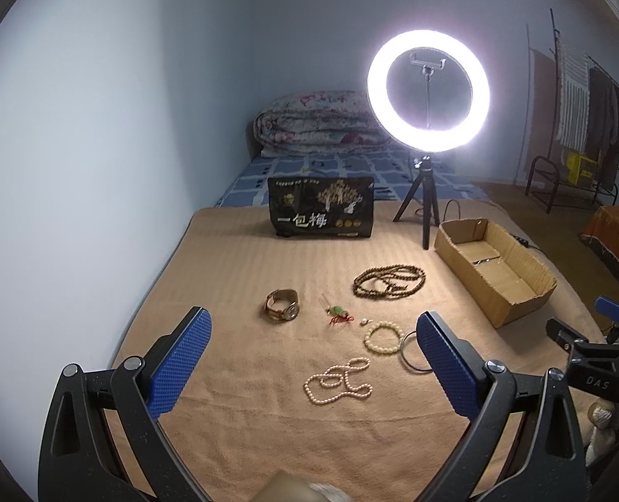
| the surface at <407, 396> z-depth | 27.9 cm |
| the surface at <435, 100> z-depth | 40.4 cm |
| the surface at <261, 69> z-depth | 130.6 cm |
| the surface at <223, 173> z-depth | 90.3 cm |
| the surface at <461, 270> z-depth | 42.4 cm |
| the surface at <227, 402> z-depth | 28.7 cm |
